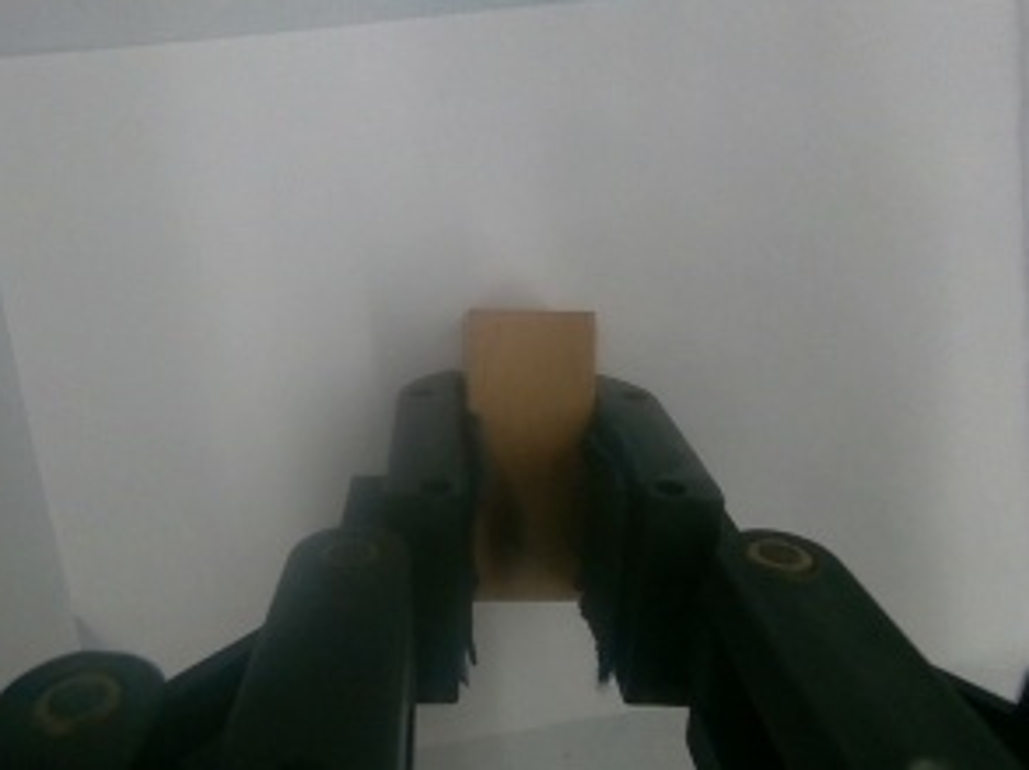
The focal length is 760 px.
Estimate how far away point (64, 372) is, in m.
0.108
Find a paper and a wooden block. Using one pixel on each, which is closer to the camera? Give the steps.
Paper: at (719, 169), depth ≈ 11.2 cm
Wooden block: at (526, 348), depth ≈ 8.9 cm
Comparison: 8.9 < 11.2
Closer: wooden block
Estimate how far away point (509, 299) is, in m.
0.112
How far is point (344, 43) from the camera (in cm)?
10.6
